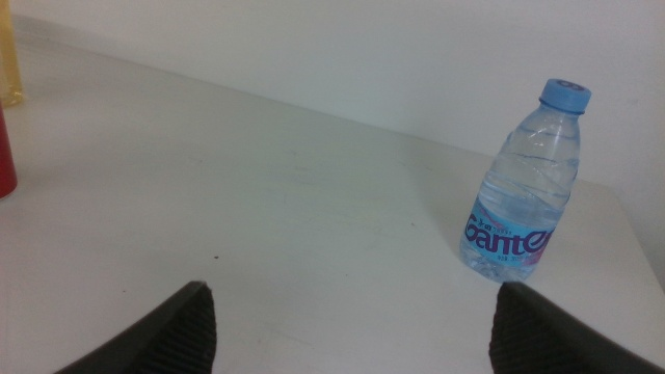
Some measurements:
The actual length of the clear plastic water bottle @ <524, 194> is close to 16.4 cm.
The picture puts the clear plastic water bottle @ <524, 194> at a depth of 35.2 cm.
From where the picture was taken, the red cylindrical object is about 38.8 cm away.
